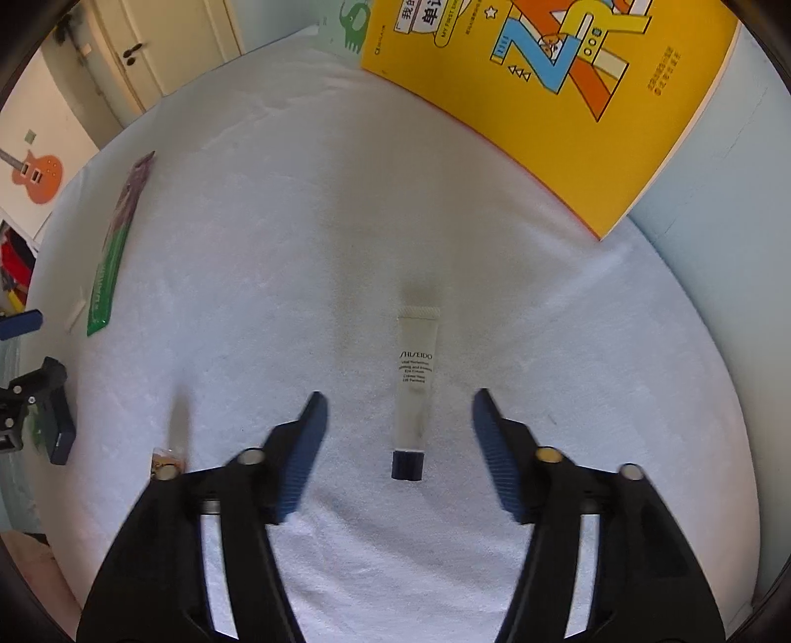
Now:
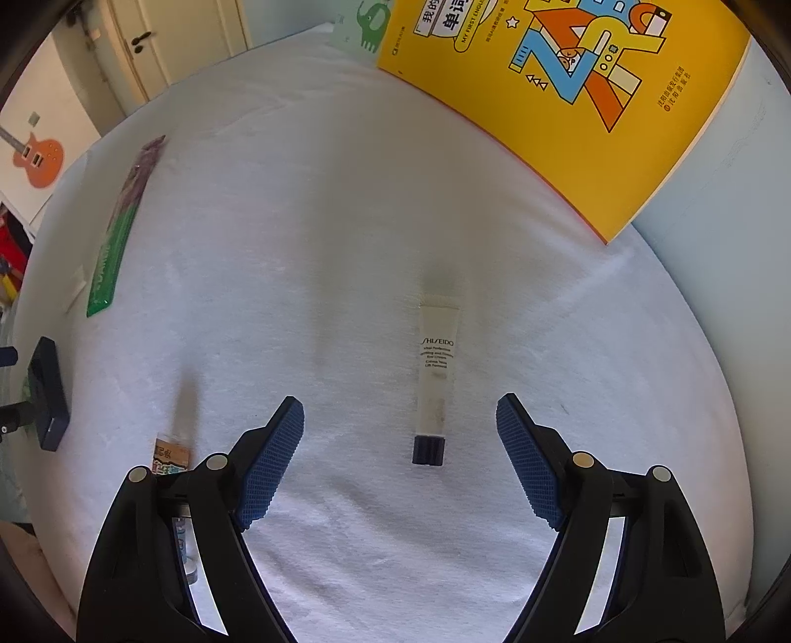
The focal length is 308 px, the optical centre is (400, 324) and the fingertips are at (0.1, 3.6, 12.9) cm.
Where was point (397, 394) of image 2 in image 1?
[378, 409]
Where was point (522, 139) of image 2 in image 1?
[509, 134]
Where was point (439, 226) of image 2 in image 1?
[422, 233]
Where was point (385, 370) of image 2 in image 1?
[366, 385]
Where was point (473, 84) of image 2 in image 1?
[456, 80]
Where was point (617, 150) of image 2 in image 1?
[606, 140]
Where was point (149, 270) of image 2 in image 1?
[143, 288]
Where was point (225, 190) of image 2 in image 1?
[213, 205]
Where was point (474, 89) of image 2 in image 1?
[457, 85]
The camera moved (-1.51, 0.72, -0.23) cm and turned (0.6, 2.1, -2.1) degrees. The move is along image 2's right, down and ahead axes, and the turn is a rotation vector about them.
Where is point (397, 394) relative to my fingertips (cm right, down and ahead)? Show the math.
Match in image 1: (378, 409)
Lens distortion: small
With the camera's turn undone = (378, 409) rotated by (-0.6, -2.1, 2.1) degrees = (363, 412)
Shift in x = 363 - 397 = -34 px
Pixels from centre = 363 - 400 = -37 px
Depth = (focal length * move right - pixels from centre * move ahead) / shift = (308 * (-1.51) - (-37) * (-0.23)) / (-34) = (-465.08 - 8.51) / (-34) = -473.59 / (-34) = 13.9 cm
Right of the camera = (x - centre x) * depth / focal length = (397 - 400) * 13.9 / 308 = -0.1 cm
Down from the camera = (y - centre y) * depth / focal length = (394 - 324) * 13.9 / 308 = 3.2 cm
Offset = (right, down, depth) - fingertips = (-0.1, 3.2, 13.9) - (0.1, 3.6, 12.9) = (-0.2, -0.4, 1.0) cm
Between the fingers? maybe
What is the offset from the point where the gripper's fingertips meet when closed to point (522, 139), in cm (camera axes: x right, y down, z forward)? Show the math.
Match in image 1: (509, 134)
Lens distortion: too large to triangulate
Depth by eye ≈ 18.9 cm
Right of the camera ≈ 9.3 cm
Down from the camera ≈ -14.1 cm
Offset = (right, down, depth) - fingertips = (9.3, -14.1, 18.9) - (0.1, 3.6, 12.9) = (9.2, -17.7, 6.0) cm
Between the fingers? no
